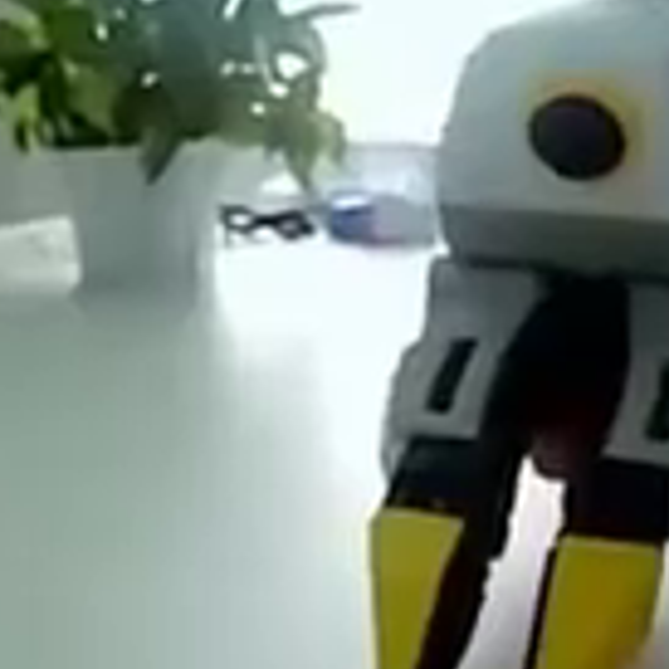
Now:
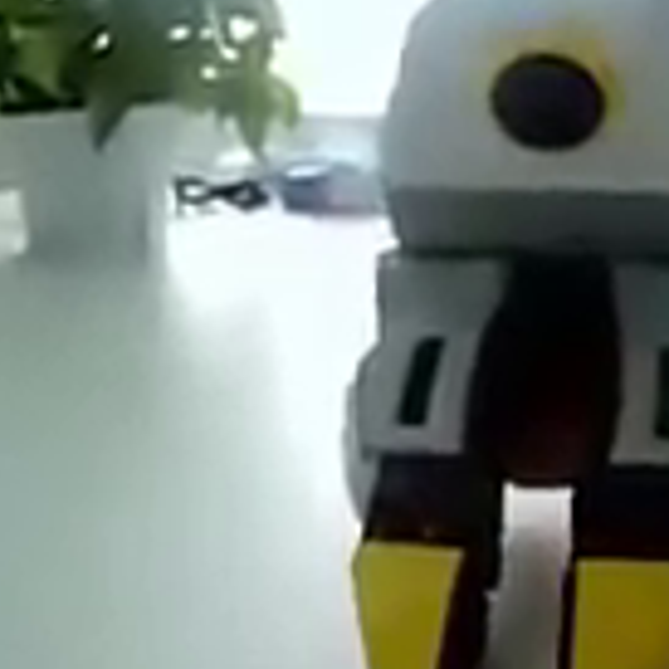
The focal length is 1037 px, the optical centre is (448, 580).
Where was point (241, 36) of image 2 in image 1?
[289, 73]
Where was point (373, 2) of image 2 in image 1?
[420, 29]
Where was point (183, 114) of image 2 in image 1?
[231, 148]
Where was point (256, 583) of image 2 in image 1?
[300, 611]
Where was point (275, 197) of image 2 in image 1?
[321, 227]
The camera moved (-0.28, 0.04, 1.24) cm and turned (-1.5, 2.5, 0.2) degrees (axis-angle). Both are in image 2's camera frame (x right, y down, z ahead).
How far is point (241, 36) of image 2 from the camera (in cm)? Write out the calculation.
Match in image 1: (289, 73)
Lens distortion: too large to triangulate
Estimated depth: about 79.5 cm
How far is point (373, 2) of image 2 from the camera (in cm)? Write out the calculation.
Match in image 1: (420, 29)
Lens distortion: too large to triangulate
Estimated depth: about 201.2 cm
